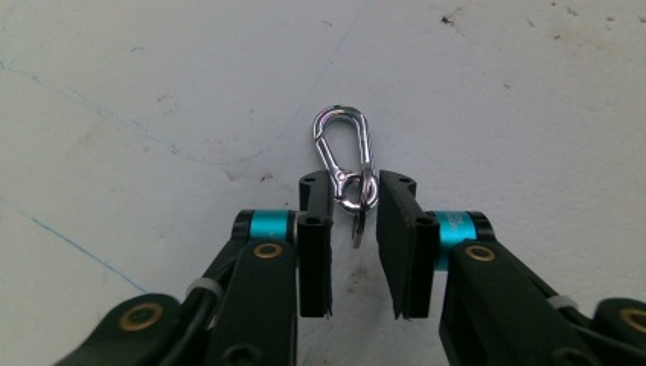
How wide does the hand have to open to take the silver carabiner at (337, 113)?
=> 19 millimeters.
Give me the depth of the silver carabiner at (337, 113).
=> 144 millimeters.
